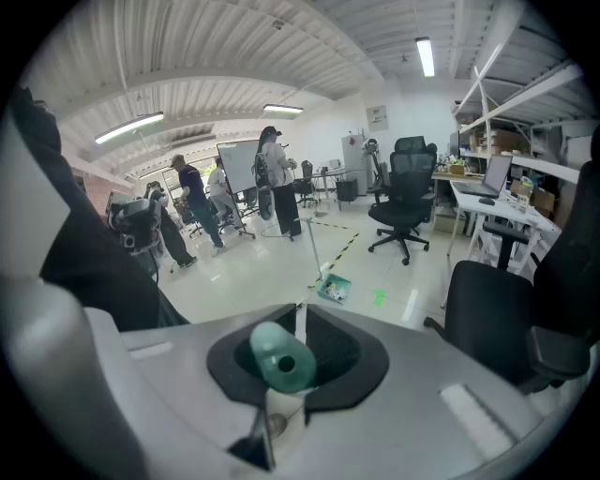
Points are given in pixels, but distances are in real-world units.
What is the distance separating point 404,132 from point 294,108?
111.79 inches

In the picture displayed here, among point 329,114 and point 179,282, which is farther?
point 329,114

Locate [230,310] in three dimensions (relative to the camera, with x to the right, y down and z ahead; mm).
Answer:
(-679, 701, 1168)

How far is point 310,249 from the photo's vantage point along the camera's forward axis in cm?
183.0

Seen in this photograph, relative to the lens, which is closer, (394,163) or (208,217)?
(394,163)

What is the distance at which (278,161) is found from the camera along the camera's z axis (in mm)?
1732

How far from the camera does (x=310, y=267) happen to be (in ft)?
4.95

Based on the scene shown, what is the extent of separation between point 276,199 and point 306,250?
860 millimetres

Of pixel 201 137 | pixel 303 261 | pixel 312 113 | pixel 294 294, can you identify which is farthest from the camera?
pixel 312 113

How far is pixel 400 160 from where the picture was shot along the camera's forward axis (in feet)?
4.16

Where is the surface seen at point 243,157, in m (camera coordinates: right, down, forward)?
(-1.101, -1.496, 2.343)

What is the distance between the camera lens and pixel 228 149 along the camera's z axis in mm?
2087

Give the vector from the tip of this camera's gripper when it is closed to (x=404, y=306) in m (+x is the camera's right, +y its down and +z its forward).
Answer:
(0.772, 0.466, 0.755)

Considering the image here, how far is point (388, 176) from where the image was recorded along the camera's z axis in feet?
6.55

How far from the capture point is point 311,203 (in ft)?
12.35

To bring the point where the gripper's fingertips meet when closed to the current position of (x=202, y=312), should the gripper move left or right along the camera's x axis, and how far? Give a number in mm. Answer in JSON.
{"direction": "left", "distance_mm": 1004}

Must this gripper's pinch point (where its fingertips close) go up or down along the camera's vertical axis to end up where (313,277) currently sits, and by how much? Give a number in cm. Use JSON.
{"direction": "down", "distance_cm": 35.3}

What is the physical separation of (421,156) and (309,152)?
4138mm

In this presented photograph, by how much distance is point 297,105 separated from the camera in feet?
11.53

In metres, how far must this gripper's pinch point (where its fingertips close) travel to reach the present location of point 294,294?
1.21

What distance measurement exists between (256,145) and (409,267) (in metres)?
3.20

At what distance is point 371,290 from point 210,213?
2.48 m

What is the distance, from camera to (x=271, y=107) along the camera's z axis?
2626mm

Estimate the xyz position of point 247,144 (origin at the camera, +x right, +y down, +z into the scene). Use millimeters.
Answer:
(-1045, -1780, 2366)

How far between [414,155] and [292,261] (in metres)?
1.80

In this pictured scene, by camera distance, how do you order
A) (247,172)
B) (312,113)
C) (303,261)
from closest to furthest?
(303,261) < (247,172) < (312,113)
